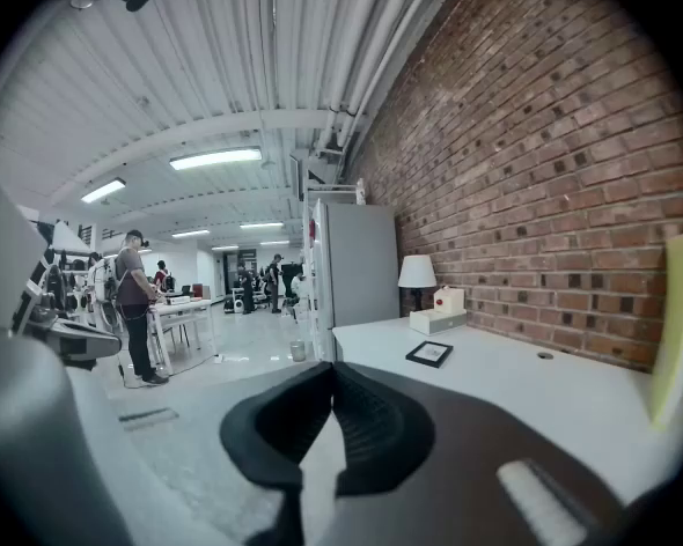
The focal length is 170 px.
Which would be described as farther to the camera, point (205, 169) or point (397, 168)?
point (205, 169)

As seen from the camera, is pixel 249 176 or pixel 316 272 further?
pixel 249 176

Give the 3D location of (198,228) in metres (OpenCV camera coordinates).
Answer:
(-3.603, -1.157, 3.612)

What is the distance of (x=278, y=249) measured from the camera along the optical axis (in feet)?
12.915

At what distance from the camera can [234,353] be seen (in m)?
2.057

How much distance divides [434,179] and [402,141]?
48.3 cm

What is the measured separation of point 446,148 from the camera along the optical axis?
73.0 cm

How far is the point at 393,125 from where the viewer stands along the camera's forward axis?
1.135 m

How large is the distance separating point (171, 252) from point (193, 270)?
2.837 feet

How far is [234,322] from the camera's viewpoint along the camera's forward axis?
3603 millimetres

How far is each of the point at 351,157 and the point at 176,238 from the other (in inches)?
185.08

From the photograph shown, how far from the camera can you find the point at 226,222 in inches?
147.55

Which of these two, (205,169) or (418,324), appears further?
(205,169)

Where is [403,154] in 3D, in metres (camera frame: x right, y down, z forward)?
(0.448, -0.852, 1.094)

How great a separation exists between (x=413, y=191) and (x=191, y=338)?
12.426 feet

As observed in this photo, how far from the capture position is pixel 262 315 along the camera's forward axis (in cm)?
419.6

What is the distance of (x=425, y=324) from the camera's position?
0.704 metres

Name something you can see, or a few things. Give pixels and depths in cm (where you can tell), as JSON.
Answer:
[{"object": "person", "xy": [136, 304]}, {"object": "grey fridge", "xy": [362, 264], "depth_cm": 114.1}]
